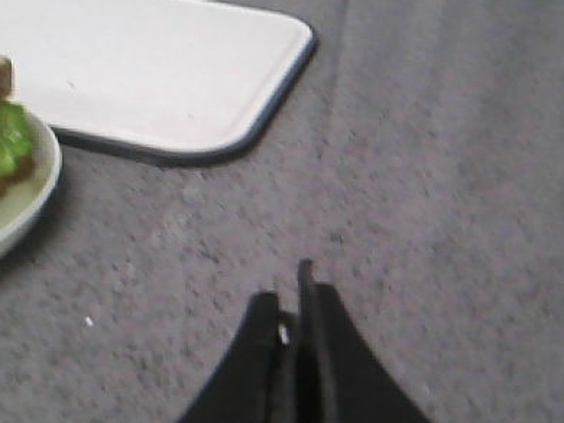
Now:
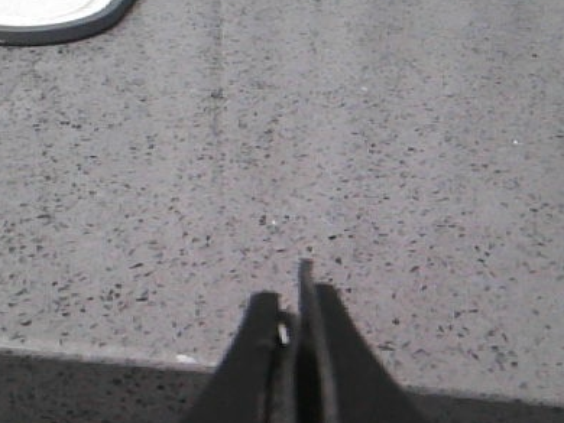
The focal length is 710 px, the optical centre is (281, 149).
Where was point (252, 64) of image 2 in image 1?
[369, 205]
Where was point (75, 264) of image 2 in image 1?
hidden
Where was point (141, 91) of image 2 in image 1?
[270, 226]
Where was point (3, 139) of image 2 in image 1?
[154, 266]
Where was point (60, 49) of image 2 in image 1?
[203, 173]
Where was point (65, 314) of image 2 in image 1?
out of view
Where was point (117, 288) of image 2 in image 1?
out of view
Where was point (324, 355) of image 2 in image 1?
on the gripper
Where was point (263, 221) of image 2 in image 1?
hidden
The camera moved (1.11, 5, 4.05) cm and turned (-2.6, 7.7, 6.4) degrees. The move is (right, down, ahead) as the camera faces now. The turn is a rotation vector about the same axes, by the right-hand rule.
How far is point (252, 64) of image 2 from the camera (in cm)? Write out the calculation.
In image 1: (369, 205)
Lens distortion: small
With the camera's turn undone = (369, 205) rotated by (2.6, -7.7, -6.4) degrees = (277, 168)
Shift in y = 168 - 64 = 104 px
Pixels from centre = 168 - 149 = 19 px
Depth = (focal length * move down - pixels from centre * move ahead) / shift = (710 * 5 - 19 * 4.05) / 104 = (3550 - 76.95) / 104 = 3473.05 / 104 = 33.4 cm
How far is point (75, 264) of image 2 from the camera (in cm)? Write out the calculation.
In image 1: hidden, so can't triangulate
Estimated depth: about 21.2 cm
